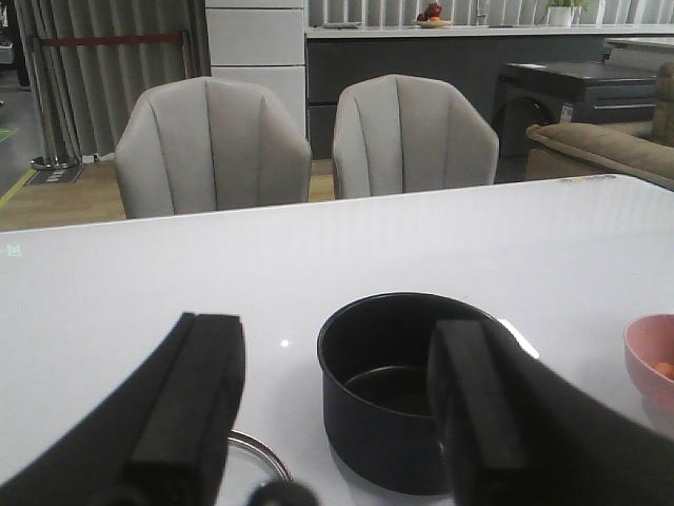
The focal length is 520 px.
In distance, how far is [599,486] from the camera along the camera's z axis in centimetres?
6.6

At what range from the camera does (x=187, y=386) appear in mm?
85

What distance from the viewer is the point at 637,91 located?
76.34 inches

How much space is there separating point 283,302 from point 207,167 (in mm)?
785

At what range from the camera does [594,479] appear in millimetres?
67

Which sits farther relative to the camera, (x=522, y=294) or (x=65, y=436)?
(x=522, y=294)

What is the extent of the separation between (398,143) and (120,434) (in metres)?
1.419

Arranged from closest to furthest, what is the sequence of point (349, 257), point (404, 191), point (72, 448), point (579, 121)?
point (72, 448), point (349, 257), point (404, 191), point (579, 121)

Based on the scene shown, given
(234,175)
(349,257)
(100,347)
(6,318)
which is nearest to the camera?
(100,347)

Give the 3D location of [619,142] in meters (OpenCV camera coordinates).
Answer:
(0.880, -0.270, 1.627)

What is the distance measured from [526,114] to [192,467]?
7.644ft

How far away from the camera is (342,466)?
42.6 cm

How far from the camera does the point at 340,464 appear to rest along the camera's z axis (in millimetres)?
427

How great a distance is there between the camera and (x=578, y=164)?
5.607 ft

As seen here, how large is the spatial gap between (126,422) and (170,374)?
0.038 ft

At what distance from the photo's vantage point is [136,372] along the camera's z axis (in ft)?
0.285

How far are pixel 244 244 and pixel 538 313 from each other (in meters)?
0.439

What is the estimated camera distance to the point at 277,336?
1.927 ft

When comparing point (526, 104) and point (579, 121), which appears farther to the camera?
point (526, 104)

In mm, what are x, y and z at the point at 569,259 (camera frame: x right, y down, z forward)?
(343, 45, 771)

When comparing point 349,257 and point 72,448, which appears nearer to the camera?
point 72,448

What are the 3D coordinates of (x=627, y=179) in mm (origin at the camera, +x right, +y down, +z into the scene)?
(619, -106, 1116)

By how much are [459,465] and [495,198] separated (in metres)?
0.965
